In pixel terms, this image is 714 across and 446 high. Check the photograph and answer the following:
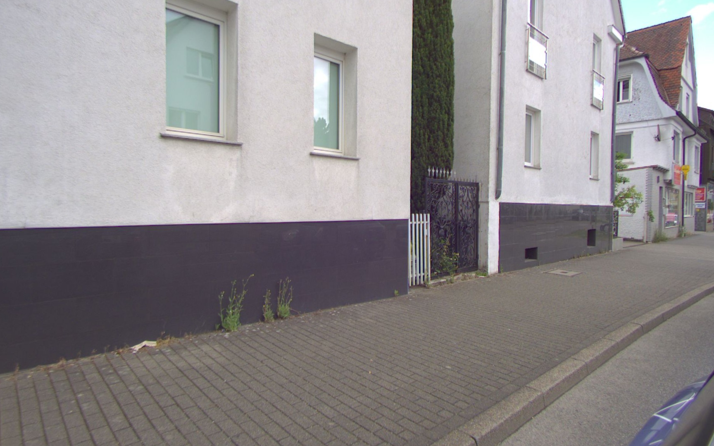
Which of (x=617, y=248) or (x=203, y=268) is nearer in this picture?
(x=203, y=268)

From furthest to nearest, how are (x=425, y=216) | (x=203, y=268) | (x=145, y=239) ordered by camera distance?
(x=425, y=216) → (x=203, y=268) → (x=145, y=239)

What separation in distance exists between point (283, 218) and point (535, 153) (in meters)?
7.78

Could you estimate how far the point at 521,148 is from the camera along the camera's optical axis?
9440 mm

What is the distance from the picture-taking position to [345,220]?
5571 millimetres

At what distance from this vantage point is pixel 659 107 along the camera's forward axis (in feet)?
69.6

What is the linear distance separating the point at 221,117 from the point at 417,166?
4.31m

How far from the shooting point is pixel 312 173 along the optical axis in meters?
5.17

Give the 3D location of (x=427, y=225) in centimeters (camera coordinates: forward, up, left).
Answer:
(719, -4, -122)

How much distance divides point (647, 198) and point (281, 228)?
67.6 ft

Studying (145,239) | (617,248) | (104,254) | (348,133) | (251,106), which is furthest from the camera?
(617,248)

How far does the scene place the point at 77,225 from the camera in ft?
11.1

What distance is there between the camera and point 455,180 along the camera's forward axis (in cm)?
799

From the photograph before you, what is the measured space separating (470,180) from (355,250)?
12.9ft

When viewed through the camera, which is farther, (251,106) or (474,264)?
(474,264)

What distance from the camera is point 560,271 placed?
30.8 ft

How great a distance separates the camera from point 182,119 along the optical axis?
4302mm

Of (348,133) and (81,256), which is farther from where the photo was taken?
(348,133)

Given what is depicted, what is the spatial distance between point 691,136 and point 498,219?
24.7 m

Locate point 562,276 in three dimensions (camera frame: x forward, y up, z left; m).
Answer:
(8.69, -1.04, -4.22)

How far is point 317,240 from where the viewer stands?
17.2ft

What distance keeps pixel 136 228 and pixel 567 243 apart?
11131 millimetres

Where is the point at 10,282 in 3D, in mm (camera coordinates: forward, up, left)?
(3079, -446, 2700)
